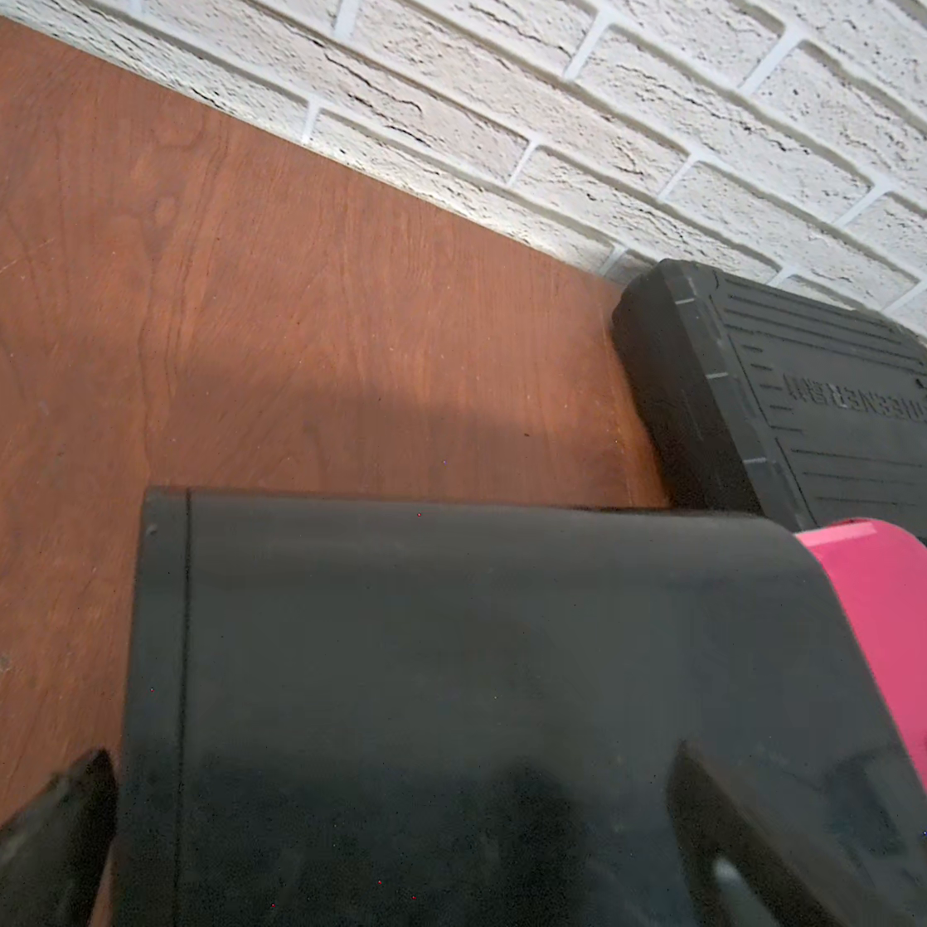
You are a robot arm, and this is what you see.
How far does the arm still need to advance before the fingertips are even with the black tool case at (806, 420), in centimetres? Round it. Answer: 31 centimetres
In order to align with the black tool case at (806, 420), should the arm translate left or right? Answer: right
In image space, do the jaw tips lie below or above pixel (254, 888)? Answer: above
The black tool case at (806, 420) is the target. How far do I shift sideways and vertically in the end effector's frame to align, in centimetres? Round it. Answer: 30 centimetres right and 8 centimetres down
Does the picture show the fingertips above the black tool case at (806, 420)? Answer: no
